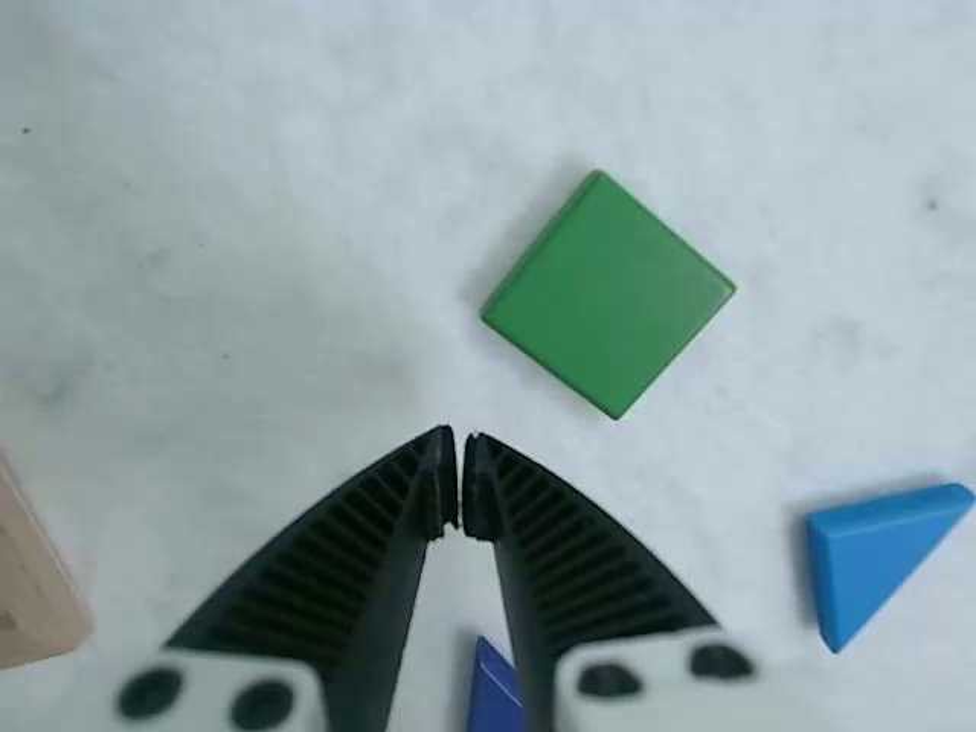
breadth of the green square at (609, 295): 4 centimetres
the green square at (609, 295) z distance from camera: 14 centimetres
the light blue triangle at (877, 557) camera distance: 15 centimetres
